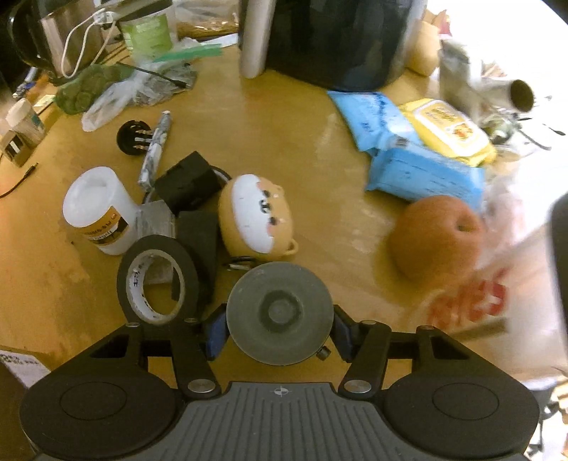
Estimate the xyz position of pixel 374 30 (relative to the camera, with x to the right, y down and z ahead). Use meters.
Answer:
(0.111, -0.257, 0.222)

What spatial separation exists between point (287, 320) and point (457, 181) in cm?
21.6

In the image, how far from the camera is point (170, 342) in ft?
0.260

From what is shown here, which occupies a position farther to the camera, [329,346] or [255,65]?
[255,65]

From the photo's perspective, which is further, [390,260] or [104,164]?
[104,164]

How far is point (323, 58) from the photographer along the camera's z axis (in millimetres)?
276

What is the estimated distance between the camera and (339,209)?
23.7 centimetres

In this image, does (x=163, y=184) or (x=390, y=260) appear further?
(x=390, y=260)

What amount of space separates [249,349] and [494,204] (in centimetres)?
26.8

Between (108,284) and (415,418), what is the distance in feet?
0.767

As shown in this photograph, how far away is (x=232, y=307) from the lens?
0.407 feet

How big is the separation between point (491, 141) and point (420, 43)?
9.04 inches

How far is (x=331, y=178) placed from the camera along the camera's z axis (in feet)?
0.826

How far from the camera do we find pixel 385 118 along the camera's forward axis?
0.265 m

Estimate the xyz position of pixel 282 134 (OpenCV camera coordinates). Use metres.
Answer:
(0.002, -0.123, 0.273)

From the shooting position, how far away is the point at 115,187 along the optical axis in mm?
164

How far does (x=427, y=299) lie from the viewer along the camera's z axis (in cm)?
20.4

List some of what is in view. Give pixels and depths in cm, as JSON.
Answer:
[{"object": "yellow pack", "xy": [447, 128], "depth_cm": 25.0}, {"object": "white jar", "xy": [97, 212], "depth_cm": 15.7}, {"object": "apple", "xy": [435, 237], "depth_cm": 16.8}, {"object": "grey round disc", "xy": [280, 312], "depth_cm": 12.5}, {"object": "black tape roll", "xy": [158, 279], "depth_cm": 19.0}, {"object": "yellow dog-face case", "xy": [256, 223], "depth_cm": 17.5}]
